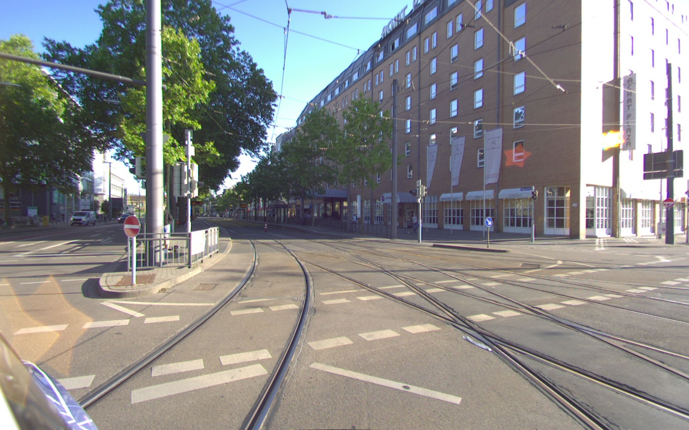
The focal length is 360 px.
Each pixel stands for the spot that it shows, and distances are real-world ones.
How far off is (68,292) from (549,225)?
30.0 meters

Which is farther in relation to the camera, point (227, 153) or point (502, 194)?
point (227, 153)

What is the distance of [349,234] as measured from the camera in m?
29.5

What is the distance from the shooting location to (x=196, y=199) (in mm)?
15512

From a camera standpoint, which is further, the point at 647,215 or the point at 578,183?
the point at 647,215

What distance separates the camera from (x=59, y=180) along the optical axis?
43708mm

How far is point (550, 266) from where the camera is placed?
12.5m

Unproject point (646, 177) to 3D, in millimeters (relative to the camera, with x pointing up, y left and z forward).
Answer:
(2433, -21337, 24886)

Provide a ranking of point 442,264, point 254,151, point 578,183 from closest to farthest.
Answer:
1. point 442,264
2. point 578,183
3. point 254,151

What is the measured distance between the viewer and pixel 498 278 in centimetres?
946

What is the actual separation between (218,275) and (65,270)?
15.6 feet

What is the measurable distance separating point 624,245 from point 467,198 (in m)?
12.7

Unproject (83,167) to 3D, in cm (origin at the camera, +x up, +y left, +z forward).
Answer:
(554, 3122, 4370)

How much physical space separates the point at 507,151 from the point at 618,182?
8.27m

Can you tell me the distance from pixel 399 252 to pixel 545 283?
9.04 metres

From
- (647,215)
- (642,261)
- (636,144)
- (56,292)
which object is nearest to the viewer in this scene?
(56,292)

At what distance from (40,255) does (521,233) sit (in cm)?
3123

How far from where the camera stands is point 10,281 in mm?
8646

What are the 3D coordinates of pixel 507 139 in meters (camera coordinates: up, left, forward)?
(6.19, -14.49, 30.79)

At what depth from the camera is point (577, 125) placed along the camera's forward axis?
25397 millimetres

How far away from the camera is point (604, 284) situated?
8832 mm

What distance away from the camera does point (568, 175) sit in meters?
25.9

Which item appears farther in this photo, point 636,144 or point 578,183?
point 636,144
